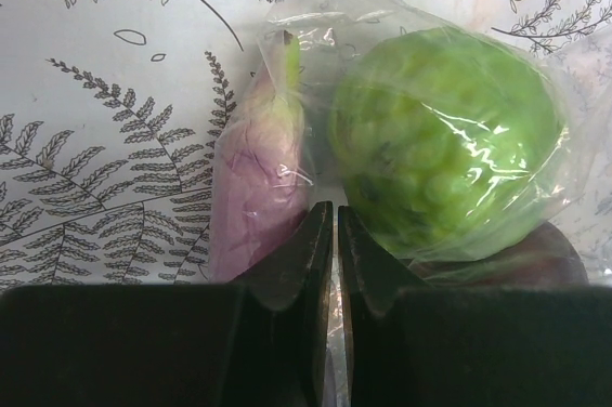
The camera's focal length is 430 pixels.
Query: Does the green fruit have a width larger than 0.04 meters?
A: Yes
B: No
Result: A: Yes
Query: What depth does the camera see the green fruit at?
A: 0.192 meters
B: 0.331 meters
C: 0.112 meters
Result: C: 0.112 meters
